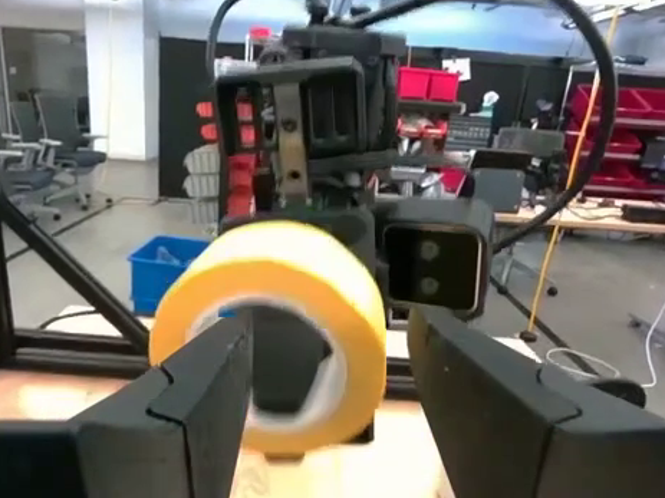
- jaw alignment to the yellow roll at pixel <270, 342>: Left: 0.6 in, down: 0.6 in.
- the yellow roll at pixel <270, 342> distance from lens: 5.1 in.
